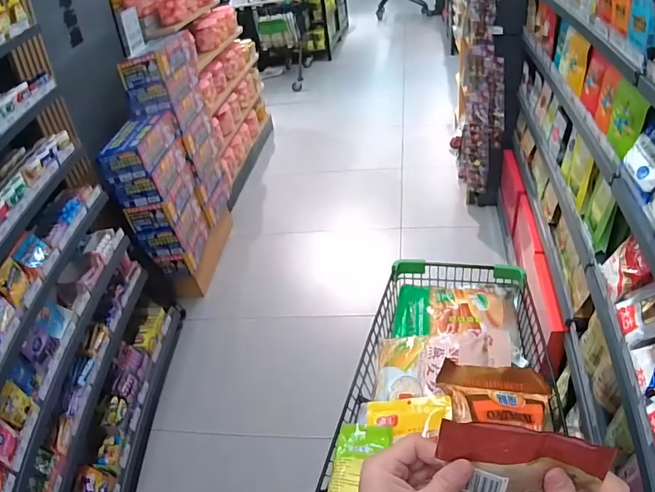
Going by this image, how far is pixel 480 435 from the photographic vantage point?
0.321 m

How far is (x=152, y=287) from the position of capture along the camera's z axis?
207.0cm

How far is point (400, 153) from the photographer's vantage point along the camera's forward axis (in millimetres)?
3126

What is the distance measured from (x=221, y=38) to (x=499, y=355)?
8.240ft

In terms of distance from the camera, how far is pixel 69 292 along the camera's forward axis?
5.155ft

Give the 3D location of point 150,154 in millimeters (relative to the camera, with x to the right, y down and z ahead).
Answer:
(-736, -393, 1810)

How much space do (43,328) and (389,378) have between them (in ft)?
3.785

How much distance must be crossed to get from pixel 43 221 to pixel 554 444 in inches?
66.53

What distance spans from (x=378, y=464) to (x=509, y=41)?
2.073 m

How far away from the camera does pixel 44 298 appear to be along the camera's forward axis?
1.354 m

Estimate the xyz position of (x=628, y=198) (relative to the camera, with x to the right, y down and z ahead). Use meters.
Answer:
(0.664, -0.132, 0.892)

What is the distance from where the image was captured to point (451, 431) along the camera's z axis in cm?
33.3

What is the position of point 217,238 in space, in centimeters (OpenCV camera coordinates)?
(-60.4, -5.4, 252.1)

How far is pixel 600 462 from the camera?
290 mm

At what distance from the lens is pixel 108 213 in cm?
190.6

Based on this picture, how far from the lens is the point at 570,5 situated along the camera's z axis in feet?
3.931
